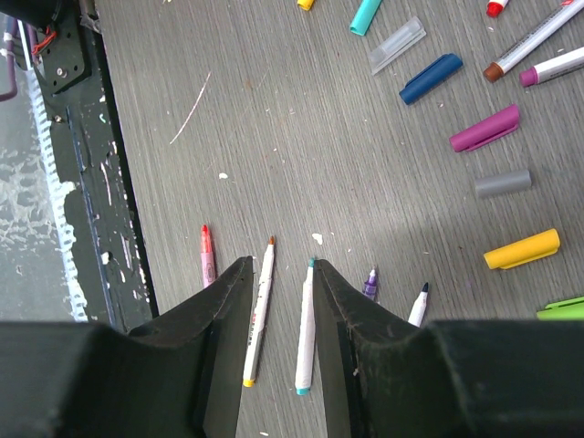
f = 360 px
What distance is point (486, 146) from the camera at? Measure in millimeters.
234 millimeters
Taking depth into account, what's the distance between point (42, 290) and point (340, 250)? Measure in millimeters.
399 millimeters
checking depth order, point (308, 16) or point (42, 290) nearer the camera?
point (308, 16)
